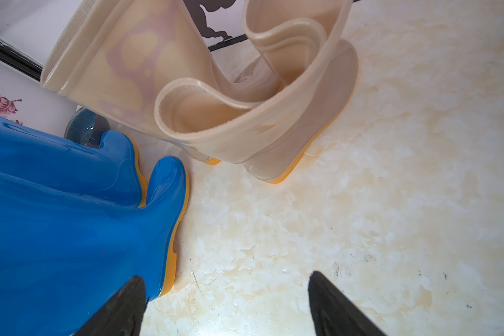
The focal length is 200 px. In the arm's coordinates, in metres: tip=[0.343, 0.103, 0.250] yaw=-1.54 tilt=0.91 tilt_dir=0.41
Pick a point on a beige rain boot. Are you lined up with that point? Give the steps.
Beige rain boot: at (129, 45)
Spot straight below the gripper: (297, 264)
Offset right in the image: about -0.111 m
Offset up in the image: about 0.202 m
Image right, in the arm's axes = (cos(yaw), sin(yaw)) = (cos(-1.54), sin(-1.54)) = (0.031, -1.000)
Image up, in the arm's axes = (-sin(yaw), cos(yaw)) = (1.000, 0.031)
Move = offset right * image right + offset up * image up = -0.111 * (0.031, -1.000) + 0.202 * (1.000, 0.031) = (0.199, 0.117) m
New position = tip + move = (0.343, 0.103) + (0.199, 0.117) = (0.542, 0.220) m
Length of the move = sqrt(0.199^2 + 0.117^2) = 0.231 m
Lined up (within 0.02 m)? 0.231 >= 0.02, so no
